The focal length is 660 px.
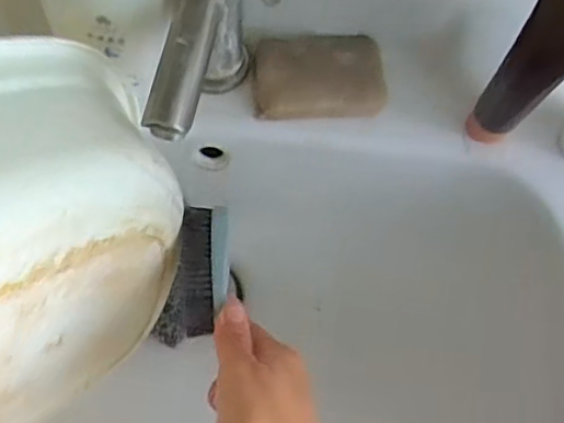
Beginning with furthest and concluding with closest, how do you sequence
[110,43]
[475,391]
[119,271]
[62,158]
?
[475,391] > [110,43] > [119,271] > [62,158]

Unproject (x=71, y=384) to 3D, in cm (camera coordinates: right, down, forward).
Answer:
(-13.4, 11.0, 41.2)

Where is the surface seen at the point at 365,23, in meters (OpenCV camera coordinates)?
(0.066, -0.149, 0.526)

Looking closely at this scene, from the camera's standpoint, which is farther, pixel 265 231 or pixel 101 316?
pixel 265 231

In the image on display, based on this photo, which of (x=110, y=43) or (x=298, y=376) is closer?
(x=298, y=376)

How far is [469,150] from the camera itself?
504 millimetres

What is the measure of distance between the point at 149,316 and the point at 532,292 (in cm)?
27.2

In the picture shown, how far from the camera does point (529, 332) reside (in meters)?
0.48

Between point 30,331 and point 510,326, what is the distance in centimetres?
33.4

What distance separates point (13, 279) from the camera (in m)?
0.31

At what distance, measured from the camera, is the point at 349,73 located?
50.6 cm

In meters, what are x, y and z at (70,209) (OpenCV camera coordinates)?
(-0.108, -0.001, 0.330)

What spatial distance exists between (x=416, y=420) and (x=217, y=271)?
230 mm

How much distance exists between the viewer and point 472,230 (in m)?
0.51

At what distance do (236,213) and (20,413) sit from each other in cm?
23.9

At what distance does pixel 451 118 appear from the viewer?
51.6 centimetres

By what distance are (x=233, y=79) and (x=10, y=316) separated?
0.879 ft

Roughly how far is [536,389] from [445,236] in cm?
12.6

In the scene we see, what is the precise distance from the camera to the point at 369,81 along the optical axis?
0.51m

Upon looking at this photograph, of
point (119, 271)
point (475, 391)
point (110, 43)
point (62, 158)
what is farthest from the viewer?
point (475, 391)

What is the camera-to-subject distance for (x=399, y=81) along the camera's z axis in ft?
1.72

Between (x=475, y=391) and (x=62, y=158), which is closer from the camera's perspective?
(x=62, y=158)

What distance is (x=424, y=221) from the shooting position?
0.52 m
